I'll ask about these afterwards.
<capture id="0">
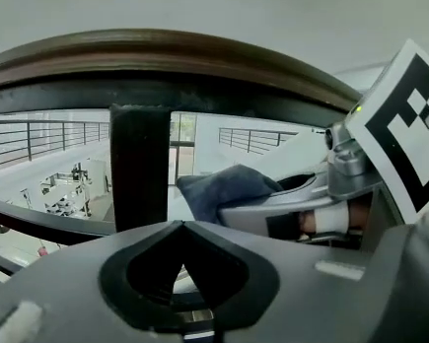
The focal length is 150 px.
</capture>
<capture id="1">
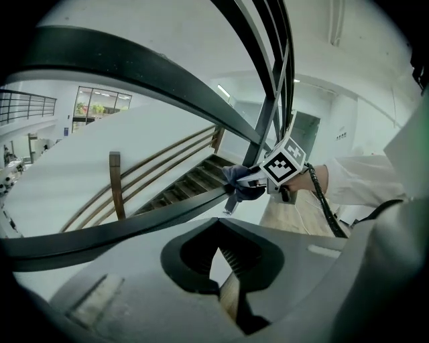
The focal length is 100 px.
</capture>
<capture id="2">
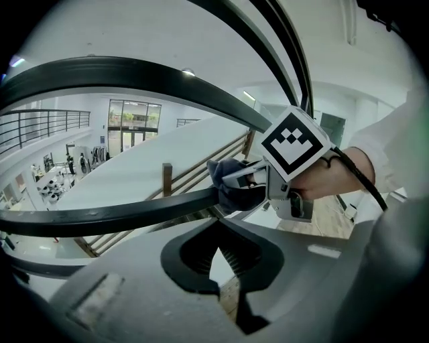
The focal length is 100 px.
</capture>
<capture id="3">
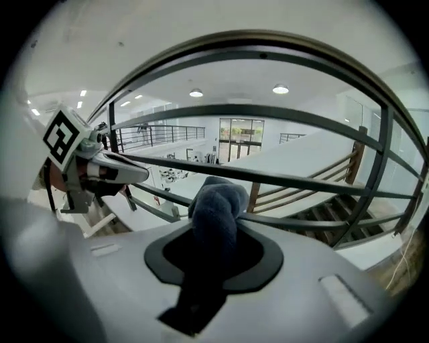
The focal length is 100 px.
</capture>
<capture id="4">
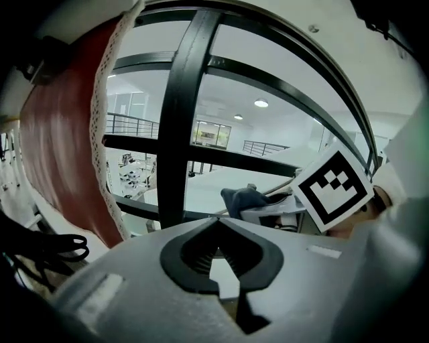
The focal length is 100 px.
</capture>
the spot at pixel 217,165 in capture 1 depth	208 cm
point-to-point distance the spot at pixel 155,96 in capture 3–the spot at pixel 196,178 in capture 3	385 cm
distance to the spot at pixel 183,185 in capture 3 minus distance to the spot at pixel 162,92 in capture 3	-96 cm
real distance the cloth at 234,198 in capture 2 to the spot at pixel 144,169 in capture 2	162 cm
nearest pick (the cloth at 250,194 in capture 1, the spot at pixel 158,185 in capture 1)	the cloth at 250,194 in capture 1
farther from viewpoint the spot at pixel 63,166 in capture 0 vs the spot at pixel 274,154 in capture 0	the spot at pixel 63,166 in capture 0
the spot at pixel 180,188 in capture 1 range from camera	171 cm
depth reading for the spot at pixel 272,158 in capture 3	158 cm
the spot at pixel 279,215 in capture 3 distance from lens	170 cm
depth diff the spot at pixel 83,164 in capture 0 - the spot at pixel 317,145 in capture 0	356 cm
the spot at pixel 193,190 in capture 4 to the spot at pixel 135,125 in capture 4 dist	405 cm
